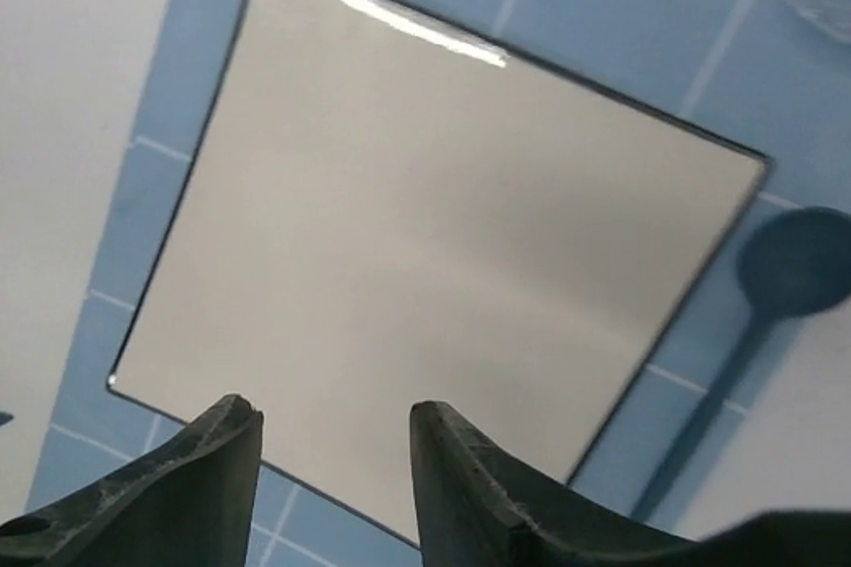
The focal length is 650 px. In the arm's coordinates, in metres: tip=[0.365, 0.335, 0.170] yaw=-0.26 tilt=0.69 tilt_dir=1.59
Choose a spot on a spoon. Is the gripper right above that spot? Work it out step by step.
Spoon: pixel (800, 266)
Where the gripper would land: (409, 303)
Error right in the image ~ 0.151 m
Error up in the image ~ 0.023 m
Image right, in the arm's axes = (cos(yaw), sin(yaw)) = (cos(-0.26), sin(-0.26)) = (0.966, -0.257)
Image up, in the arm's axes = (-sin(yaw), cos(yaw)) = (0.257, 0.966)
Move = error right * image right + error up * image up = 0.151 * (0.966, -0.257) + 0.023 * (0.257, 0.966) = (0.152, -0.017) m
New position = tip + move = (0.365, 0.335) + (0.152, -0.017) = (0.517, 0.318) m
Length of the move = sqrt(0.152**2 + (-0.017)**2) = 0.153 m
Lined up (within 0.02 m)? 0.153 >= 0.02, so no
